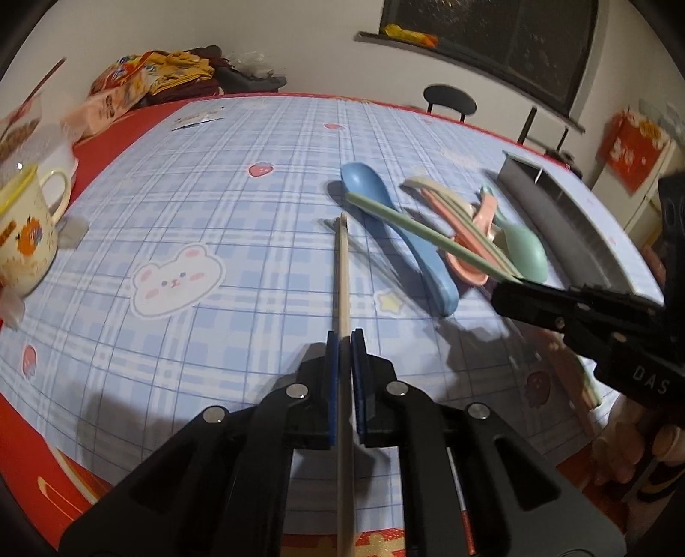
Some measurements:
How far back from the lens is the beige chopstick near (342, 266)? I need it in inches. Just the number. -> 6.4
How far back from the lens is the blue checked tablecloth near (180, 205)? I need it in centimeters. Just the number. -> 18.6
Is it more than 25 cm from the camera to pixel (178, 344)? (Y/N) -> N
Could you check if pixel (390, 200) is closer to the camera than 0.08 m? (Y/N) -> N
